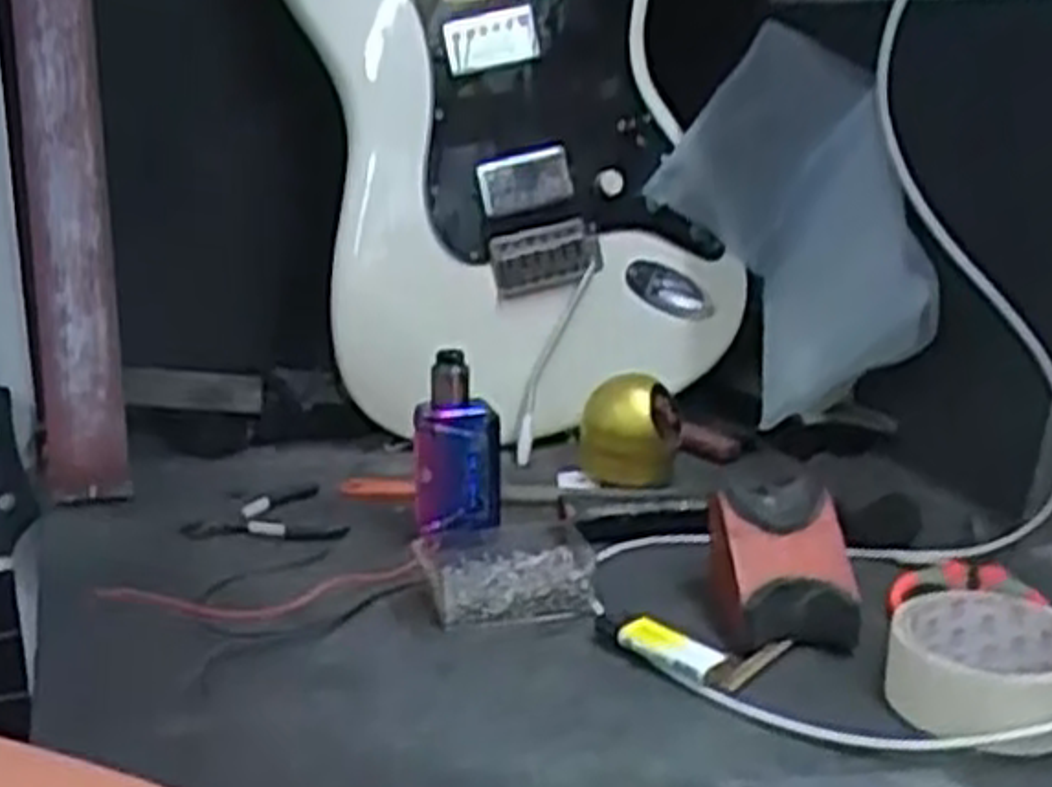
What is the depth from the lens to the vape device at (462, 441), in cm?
78.8
